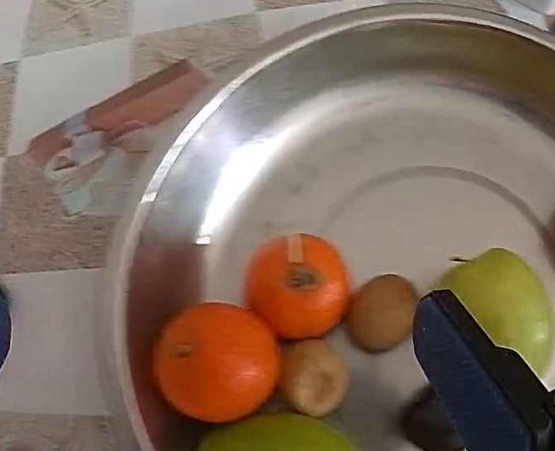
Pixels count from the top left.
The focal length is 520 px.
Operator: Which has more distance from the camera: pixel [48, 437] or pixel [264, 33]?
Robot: pixel [264, 33]
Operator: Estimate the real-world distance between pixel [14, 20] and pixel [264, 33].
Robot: approximately 0.153 metres
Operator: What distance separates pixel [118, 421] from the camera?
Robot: approximately 0.152 metres
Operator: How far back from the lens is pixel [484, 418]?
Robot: approximately 0.085 metres
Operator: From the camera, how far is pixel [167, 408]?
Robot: approximately 0.162 metres
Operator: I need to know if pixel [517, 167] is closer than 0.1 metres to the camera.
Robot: no
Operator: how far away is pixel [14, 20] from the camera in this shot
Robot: approximately 0.256 metres
